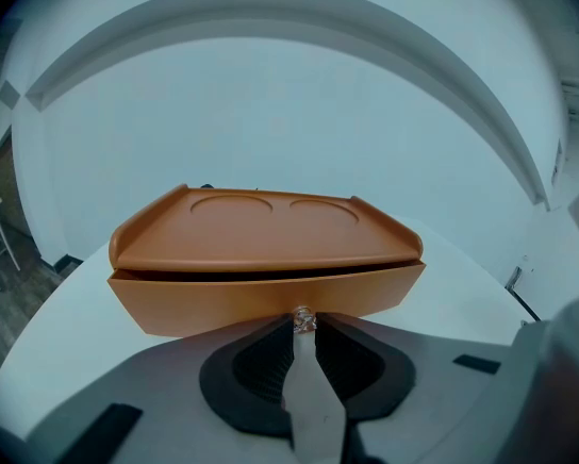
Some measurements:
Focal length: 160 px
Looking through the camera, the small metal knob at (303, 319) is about 0.102 meters away.
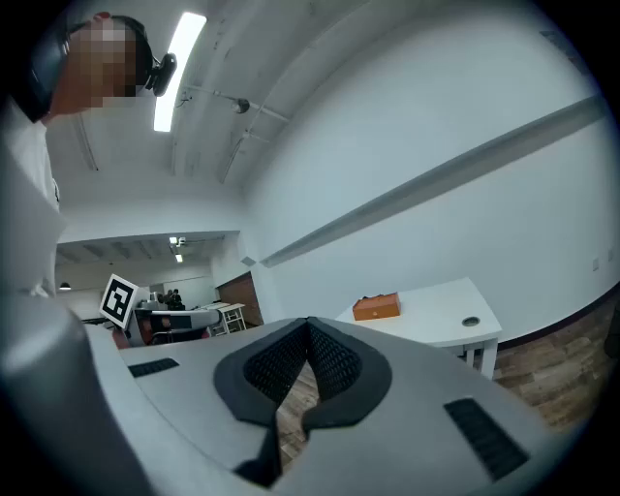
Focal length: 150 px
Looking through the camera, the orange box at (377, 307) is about 0.683 meters away.
